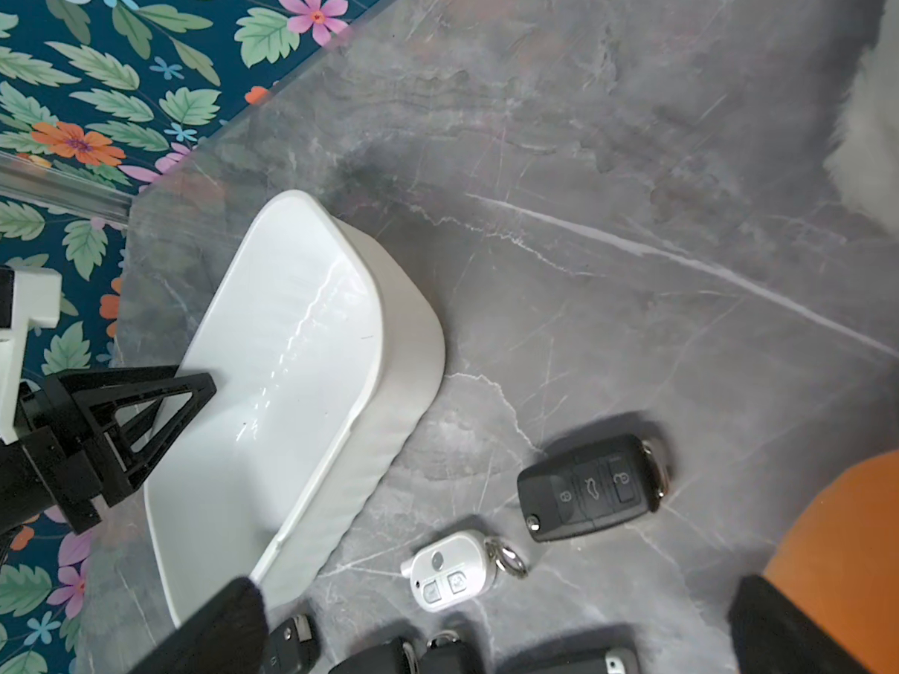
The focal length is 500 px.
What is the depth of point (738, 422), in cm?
20.1
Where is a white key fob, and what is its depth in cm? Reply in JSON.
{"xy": [453, 568], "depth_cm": 25.4}
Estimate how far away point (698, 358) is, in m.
0.213
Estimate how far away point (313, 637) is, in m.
0.325
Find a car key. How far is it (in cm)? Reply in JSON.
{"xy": [587, 490], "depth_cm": 21.7}
